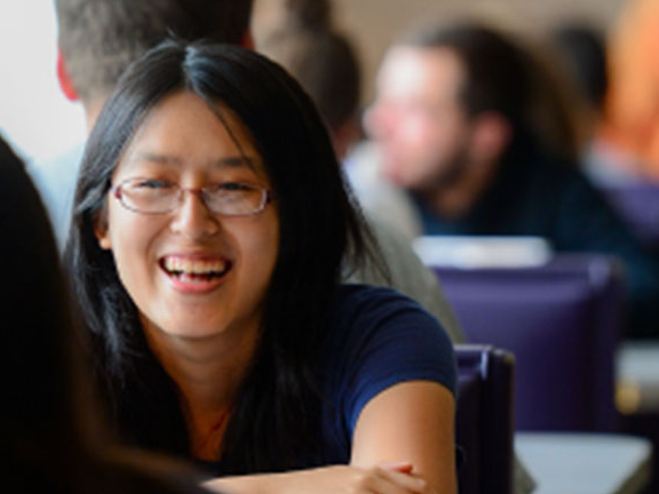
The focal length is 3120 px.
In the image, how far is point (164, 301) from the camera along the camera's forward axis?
296 cm

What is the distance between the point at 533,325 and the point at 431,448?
204cm

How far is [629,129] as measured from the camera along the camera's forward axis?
35.0 feet

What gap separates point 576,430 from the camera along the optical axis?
4.92m

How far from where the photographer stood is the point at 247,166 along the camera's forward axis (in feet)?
9.58

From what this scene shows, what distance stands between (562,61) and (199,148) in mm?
6006

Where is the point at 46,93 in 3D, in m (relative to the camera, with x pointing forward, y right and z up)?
(5.53, -0.50, 0.27)

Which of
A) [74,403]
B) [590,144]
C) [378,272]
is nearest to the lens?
[74,403]

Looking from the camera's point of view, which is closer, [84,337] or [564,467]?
[84,337]

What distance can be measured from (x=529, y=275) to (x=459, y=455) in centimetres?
183

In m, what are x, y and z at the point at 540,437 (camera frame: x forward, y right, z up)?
(4.68, 0.32, -0.29)

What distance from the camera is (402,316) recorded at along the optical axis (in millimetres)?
2972

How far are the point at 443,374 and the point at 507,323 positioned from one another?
6.36 ft

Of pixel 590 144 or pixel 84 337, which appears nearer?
pixel 84 337

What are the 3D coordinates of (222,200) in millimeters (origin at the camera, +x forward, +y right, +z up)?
(2946, -101, 44)

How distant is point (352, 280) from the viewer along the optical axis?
11.9 feet

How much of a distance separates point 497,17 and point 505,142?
3.68 feet

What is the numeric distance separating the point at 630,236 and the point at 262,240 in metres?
3.64

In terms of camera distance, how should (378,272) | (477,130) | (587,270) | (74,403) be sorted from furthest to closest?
(477,130) → (587,270) → (378,272) → (74,403)

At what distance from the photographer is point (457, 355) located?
3289mm

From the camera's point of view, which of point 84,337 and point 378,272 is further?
point 378,272

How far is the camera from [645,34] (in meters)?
10.7

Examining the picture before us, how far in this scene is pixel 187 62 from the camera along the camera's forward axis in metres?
2.97
